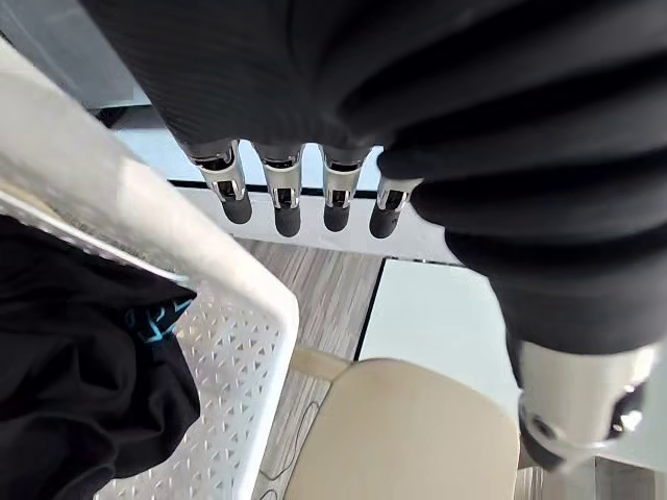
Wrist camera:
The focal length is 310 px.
Question: Pixel <317, 103> — depth?
Options: 2.6 inches | 4.9 inches | 9.1 inches
Answer: 2.6 inches

Question: What depth does the camera see pixel <51, 215> at?
Options: 2.7 inches | 4.8 inches
Answer: 4.8 inches

Question: Compare the depth of pixel <296, 169> and pixel <157, 18>; which is closer to the camera?
Options: pixel <157, 18> | pixel <296, 169>
Answer: pixel <157, 18>

Question: Find the depth of pixel <268, 119>.
Options: 3.0 inches | 6.4 inches | 13.9 inches
Answer: 3.0 inches

